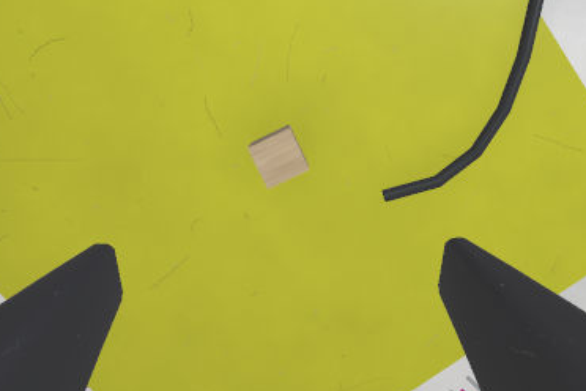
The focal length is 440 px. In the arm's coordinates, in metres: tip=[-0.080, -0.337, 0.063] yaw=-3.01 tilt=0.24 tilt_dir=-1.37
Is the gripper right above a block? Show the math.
Block: pixel (278, 156)
Where the gripper would land: (284, 167)
Offset right in the image ≈ -0.002 m
Offset up in the image ≈ 0.005 m
Image right, in the arm's axes = (cos(yaw), sin(yaw)) = (cos(-3.01), sin(-3.01)) = (-0.991, -0.131)
Image up, in the arm's axes = (-sin(yaw), cos(yaw)) = (0.131, -0.991)
Move = offset right × image right + offset up × image up = -0.002 × (-0.991, -0.131) + 0.005 × (0.131, -0.991) = (0.003, -0.005) m
Goal = tip + move = (-0.080, -0.337) + (0.003, -0.005) = (-0.077, -0.342) m
Length of the move = √(0.003² + (-0.005)²) = 0.006 m
Lined up (within 0.02 m)? 0.006 < 0.02, so yes
